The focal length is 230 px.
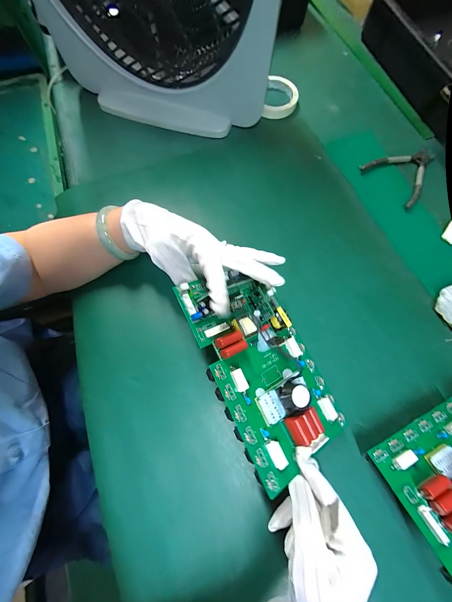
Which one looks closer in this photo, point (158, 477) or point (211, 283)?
point (211, 283)

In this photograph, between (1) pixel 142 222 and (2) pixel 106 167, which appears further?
(2) pixel 106 167

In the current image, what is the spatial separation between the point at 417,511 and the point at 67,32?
766 millimetres

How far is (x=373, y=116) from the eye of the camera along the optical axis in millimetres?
470

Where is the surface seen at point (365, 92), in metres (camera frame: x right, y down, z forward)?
(0.300, -0.448, 0.490)

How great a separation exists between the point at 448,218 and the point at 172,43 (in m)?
0.519

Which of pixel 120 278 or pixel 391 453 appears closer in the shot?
pixel 391 453

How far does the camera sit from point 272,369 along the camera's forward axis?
266 millimetres

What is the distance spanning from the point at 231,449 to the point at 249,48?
56.0cm

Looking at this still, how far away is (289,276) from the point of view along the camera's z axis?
355 mm

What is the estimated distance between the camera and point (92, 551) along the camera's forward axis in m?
0.338

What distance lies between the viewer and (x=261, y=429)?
236 millimetres

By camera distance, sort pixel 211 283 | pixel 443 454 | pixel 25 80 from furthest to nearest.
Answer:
1. pixel 25 80
2. pixel 443 454
3. pixel 211 283

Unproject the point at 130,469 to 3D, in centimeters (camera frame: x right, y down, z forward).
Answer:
(-11.3, 20.0, 27.0)

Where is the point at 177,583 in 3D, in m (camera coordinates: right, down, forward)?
(-0.052, 0.300, 0.242)

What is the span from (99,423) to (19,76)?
88.3cm

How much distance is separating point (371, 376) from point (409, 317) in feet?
0.364

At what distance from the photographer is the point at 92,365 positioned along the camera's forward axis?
31.9 cm

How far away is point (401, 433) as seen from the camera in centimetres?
26.6

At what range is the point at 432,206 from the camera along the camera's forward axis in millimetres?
393

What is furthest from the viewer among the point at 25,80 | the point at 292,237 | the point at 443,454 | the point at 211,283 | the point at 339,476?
the point at 25,80

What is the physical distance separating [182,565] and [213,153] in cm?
58.4

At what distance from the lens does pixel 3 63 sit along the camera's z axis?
1.852 feet
